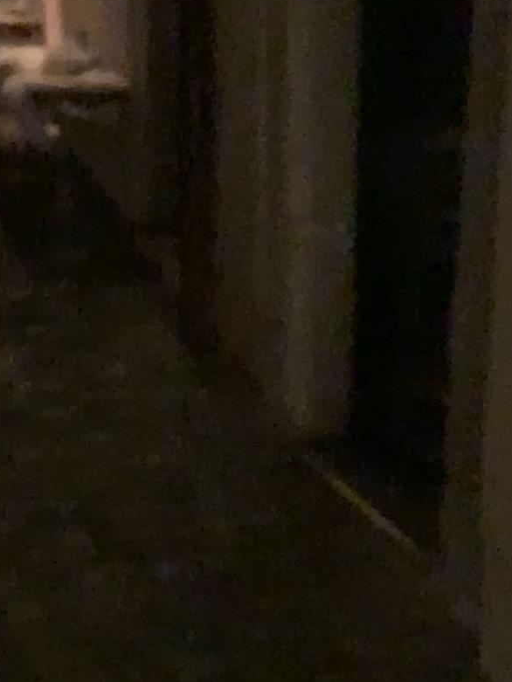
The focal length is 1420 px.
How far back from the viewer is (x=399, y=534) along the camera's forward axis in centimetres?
299

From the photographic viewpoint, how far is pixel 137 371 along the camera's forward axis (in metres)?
4.11

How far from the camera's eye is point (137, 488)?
329cm

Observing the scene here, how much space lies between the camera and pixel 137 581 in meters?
2.83

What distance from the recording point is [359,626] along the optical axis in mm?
2639

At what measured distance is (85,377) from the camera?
4.04 metres

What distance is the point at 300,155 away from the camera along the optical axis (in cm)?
351

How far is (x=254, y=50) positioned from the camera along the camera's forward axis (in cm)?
384
